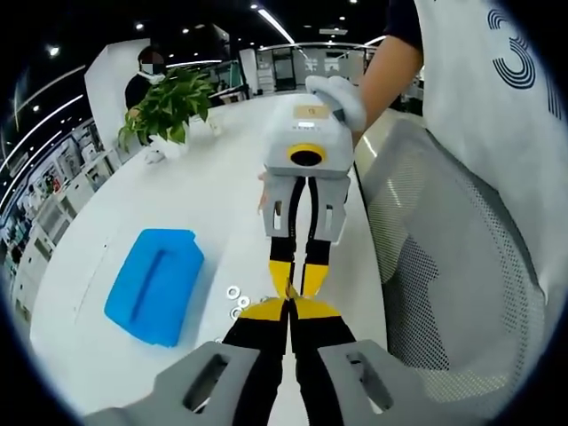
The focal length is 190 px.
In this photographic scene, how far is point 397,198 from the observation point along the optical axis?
27.9cm

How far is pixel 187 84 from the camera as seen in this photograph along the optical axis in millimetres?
477

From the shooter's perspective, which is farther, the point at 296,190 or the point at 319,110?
the point at 296,190

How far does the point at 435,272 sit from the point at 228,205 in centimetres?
36.9

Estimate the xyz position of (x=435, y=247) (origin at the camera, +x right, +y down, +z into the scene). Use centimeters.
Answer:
(19.6, 4.3, 18.9)

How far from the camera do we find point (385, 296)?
224 mm

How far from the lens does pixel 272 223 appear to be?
0.175 metres

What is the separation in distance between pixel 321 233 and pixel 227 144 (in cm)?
59.5

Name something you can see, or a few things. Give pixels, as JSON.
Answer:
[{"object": "grey mesh chair", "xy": [445, 265]}]

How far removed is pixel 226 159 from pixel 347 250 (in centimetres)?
44.0

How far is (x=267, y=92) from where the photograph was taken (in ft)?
18.091

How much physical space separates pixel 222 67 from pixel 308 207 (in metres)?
6.442

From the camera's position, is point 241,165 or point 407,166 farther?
point 241,165

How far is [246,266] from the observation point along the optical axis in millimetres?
255

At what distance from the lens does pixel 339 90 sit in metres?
0.114

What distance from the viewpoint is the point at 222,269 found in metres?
0.254

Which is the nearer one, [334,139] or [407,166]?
[334,139]

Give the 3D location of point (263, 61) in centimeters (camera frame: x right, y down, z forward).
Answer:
(-80.7, -514.2, 471.4)
